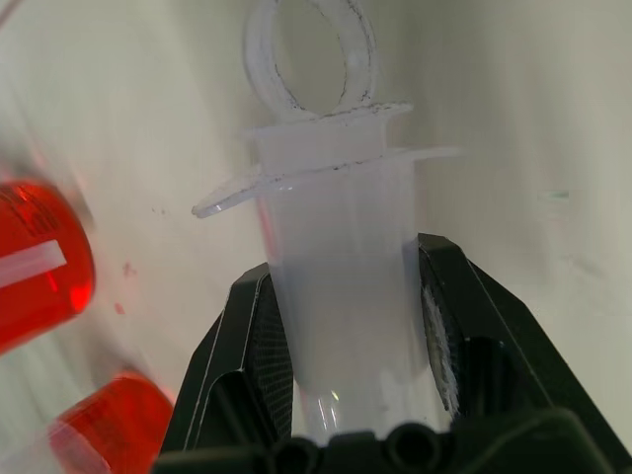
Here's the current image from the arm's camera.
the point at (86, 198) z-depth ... 18 cm
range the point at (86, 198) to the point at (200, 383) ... 16 cm
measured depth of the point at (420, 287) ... 9 cm
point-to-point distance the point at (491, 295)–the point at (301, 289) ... 4 cm
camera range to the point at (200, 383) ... 6 cm
